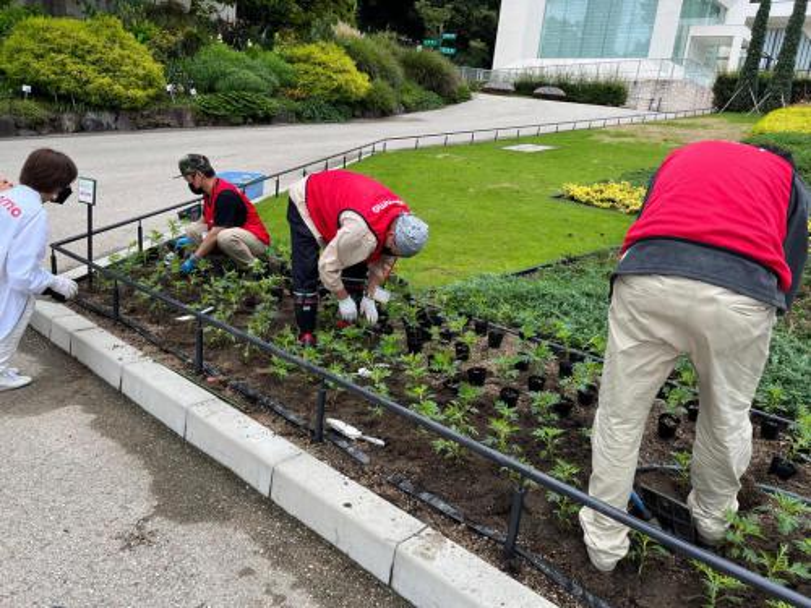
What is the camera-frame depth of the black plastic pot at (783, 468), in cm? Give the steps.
Edge pixels: (771, 460), (797, 473)
True size parallel to the image plane ≈ 15.0 cm
Size in pixels = √((797 − 771)² + (473 − 460)²) = 29 px
Focal length ≈ 650 px
Depth = focal length × true size / size in pixels = 650 × 15.0 / 29 = 336.2 cm
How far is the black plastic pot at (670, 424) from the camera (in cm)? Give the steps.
Edge pixels: (666, 412), (666, 440)
True size parallel to the image plane ≈ 15.7 cm
Size in pixels = 440 − 412 = 28 px
Depth = focal length × true size / size in pixels = 650 × 15.7 / 28 = 364.5 cm
